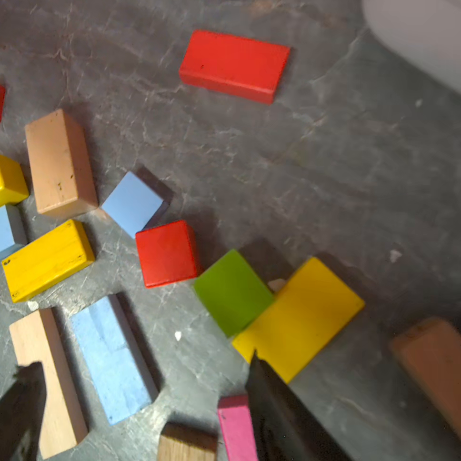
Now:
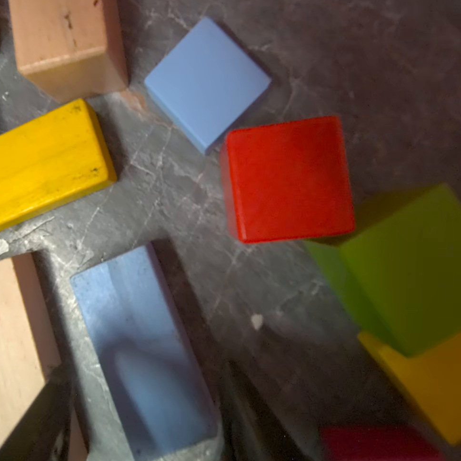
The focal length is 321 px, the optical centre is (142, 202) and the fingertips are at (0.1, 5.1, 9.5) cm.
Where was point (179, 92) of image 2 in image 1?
[118, 211]
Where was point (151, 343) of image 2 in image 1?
[114, 353]
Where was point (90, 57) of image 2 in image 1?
[71, 202]
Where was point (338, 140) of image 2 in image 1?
[185, 233]
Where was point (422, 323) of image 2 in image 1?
[231, 319]
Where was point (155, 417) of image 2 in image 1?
[119, 397]
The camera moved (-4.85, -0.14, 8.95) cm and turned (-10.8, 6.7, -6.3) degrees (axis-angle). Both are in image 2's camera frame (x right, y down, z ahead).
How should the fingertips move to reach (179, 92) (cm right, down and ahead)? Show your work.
Same point in image 1: (118, 211)
Lens distortion: small
Without the rotation = (118, 211) rotated by (10.8, -6.7, 6.3) degrees = (82, 145)
Shift in x = 82 − 179 = -97 px
Pixels from centre = 82 − 142 = -60 px
Depth = (focal length × move right − pixels from centre × move ahead) / shift = (321 × (-4.85) − (-60) × 8.95) / (-97) = (-1556.85 − (-537)) / (-97) = -1019.85 / (-97) = 10.5 cm
Right of the camera ≈ 1.2 cm
Down from the camera ≈ -3.4 cm
From the fingertips = (right, down, depth) − fingertips = (1.2, -3.4, 10.5) − (0.1, 5.1, 9.5) = (1.1, -8.5, 1.0) cm
Between the fingers? no
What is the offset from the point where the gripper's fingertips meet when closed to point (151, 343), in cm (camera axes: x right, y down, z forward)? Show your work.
Same point in image 1: (114, 353)
Lens distortion: small
Without the rotation = (114, 353) rotated by (10.8, -6.7, 6.3) degrees = (66, 281)
Shift in x = 66 − 151 = -85 px
Pixels from centre = 66 − 142 = -76 px
Depth = (focal length × move right − pixels from centre × move ahead) / shift = (321 × (-4.85) − (-76) × 8.95) / (-85) = (-1556.85 − (-680.2)) / (-85) = -876.65 / (-85) = 10.3 cm
Right of the camera ≈ 0.3 cm
Down from the camera ≈ 4.3 cm
From the fingertips = (right, down, depth) − fingertips = (0.3, 4.3, 10.3) − (0.1, 5.1, 9.5) = (0.2, -0.8, 0.8) cm
Between the fingers? maybe
